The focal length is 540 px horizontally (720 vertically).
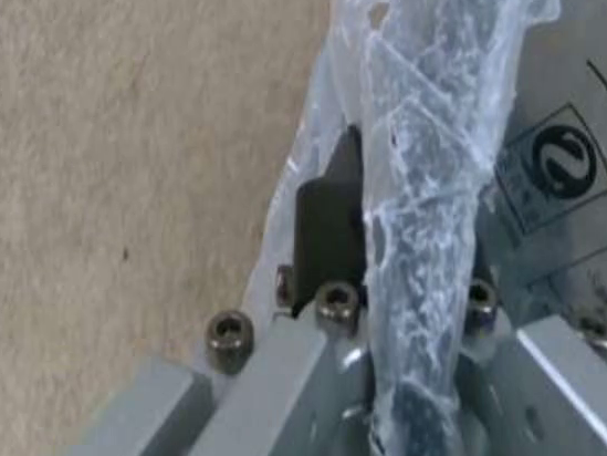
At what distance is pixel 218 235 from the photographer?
0.369 metres

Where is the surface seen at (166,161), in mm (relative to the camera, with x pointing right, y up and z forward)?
(-93, 35, 370)

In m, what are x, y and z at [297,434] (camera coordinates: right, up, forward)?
(-0.001, -0.024, 0.087)

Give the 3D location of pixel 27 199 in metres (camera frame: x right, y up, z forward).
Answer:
(-0.187, 0.015, 0.369)

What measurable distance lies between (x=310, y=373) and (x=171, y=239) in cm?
29.2

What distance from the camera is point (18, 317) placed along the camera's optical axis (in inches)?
14.47

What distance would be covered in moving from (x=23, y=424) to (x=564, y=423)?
14.50 inches

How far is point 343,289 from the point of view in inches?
4.36

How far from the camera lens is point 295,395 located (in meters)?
0.087

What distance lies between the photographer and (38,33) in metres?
0.371

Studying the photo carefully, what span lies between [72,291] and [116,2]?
0.498 feet

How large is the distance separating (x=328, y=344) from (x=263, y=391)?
15mm

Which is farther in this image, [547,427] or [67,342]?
[67,342]

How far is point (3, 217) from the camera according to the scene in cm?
36.9

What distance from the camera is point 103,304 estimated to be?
368mm

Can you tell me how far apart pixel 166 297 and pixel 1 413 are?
0.398 feet

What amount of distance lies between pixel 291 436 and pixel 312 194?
5.5 cm

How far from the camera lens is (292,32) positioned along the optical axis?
14.63 inches

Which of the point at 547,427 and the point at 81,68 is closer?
the point at 547,427

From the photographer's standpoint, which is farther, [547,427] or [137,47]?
[137,47]

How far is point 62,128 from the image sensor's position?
0.370m
